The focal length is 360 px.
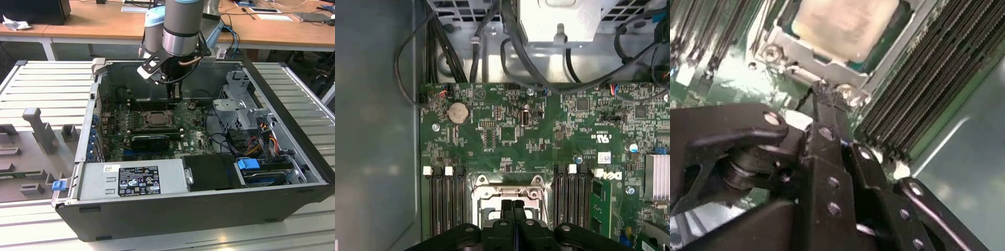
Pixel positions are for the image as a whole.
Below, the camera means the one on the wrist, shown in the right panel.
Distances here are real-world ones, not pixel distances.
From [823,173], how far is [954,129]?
14.8 centimetres

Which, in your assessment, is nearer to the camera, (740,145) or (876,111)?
(740,145)

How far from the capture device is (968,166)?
202mm

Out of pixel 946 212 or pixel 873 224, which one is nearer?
pixel 873 224

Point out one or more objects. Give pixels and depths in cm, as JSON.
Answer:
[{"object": "cpu", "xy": [849, 9], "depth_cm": 17.8}]

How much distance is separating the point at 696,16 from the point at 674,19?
0.037 feet

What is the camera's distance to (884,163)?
216 mm

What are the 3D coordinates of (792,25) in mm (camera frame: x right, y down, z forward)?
(-22, -49, 179)

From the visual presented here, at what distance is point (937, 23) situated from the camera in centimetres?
19.6

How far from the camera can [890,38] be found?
0.194 m

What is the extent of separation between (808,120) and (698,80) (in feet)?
0.274

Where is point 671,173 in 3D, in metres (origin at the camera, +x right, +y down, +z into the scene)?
(-0.033, 0.010, 0.069)

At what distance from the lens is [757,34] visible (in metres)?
0.183

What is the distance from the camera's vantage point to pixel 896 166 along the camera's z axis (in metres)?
0.222

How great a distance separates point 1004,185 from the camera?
0.579ft

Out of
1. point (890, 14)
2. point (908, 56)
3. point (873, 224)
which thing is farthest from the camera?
point (908, 56)

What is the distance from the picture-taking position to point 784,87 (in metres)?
0.202

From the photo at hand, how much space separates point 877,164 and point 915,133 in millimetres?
104
